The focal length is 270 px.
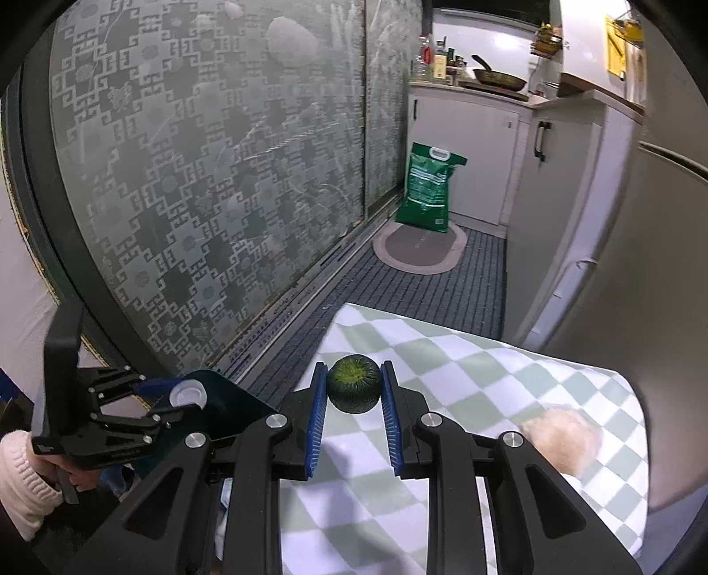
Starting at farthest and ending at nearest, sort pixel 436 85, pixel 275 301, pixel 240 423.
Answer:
pixel 436 85
pixel 275 301
pixel 240 423

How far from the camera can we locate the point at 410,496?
128 millimetres

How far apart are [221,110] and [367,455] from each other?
53.8 cm

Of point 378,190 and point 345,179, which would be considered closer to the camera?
point 345,179

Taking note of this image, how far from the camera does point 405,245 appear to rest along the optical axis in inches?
46.32

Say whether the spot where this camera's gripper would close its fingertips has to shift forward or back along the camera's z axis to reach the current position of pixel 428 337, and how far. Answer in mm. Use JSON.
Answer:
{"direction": "forward", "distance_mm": 83}

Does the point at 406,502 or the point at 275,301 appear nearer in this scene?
the point at 406,502

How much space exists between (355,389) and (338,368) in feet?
0.04

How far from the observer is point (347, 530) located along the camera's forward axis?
0.356 feet

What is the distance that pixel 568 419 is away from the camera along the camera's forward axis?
134mm

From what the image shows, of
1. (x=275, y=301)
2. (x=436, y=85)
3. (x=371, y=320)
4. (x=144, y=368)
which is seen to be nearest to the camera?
(x=371, y=320)

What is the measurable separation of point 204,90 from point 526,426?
1.966 ft

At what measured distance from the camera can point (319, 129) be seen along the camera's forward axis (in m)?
0.62

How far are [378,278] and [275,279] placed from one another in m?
0.43

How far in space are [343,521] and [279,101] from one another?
671 mm

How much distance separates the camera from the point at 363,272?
1.03 meters

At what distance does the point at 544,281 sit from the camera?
1.504ft

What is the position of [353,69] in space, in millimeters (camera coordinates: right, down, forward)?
(-1, -714, 621)

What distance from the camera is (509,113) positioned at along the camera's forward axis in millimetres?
848

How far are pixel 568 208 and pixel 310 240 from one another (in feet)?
2.22

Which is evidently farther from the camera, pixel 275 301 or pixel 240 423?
pixel 275 301

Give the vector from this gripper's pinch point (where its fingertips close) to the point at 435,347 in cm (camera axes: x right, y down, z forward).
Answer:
(6.3, 0.2, 7.4)

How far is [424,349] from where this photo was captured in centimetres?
20.4

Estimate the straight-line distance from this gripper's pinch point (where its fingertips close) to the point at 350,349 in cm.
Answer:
7.0

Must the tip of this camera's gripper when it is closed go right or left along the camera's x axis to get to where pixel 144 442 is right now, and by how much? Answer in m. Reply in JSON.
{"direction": "left", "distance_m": 0.159}

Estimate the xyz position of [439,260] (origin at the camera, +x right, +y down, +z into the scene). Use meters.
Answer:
(0.360, -0.159, 1.096)

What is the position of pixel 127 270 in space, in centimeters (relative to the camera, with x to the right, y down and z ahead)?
(-35.2, -4.3, 31.3)
